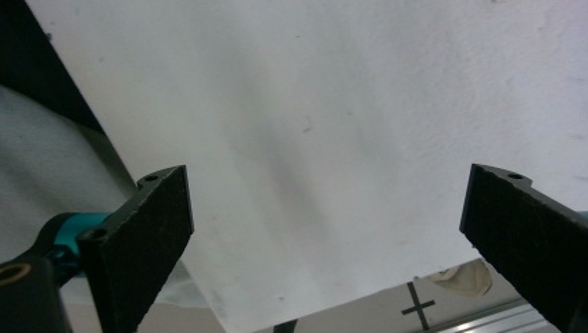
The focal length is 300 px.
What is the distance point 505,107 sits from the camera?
147 millimetres

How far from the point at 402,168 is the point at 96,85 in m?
0.161

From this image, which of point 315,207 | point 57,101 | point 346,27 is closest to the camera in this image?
point 346,27

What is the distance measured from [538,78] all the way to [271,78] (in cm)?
12.9

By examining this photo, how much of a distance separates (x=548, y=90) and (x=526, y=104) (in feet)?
0.038

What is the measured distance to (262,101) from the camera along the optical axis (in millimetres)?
150

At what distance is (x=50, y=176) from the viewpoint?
245 millimetres

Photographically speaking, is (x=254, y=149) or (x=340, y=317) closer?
(x=254, y=149)

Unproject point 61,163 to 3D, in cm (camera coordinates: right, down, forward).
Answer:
(-19.1, -0.3, 24.6)

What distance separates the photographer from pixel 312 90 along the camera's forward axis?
5.82 inches

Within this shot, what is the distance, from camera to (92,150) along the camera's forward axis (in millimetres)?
253

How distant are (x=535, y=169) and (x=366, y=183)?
8.7 centimetres

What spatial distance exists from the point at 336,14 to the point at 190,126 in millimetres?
89

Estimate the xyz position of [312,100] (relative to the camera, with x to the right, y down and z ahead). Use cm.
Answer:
(0.9, -3.2, 14.9)

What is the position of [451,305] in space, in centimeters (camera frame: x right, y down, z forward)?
(40.5, 35.8, 76.7)

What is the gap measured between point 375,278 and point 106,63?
0.182 m

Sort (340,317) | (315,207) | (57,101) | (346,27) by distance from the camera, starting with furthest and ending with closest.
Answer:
(340,317) → (57,101) → (315,207) → (346,27)

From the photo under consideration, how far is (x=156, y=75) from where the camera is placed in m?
0.149

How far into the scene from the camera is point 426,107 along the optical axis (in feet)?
0.487

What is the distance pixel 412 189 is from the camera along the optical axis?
15.8cm

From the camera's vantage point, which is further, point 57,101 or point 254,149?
point 57,101

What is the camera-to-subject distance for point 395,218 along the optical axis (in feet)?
0.532
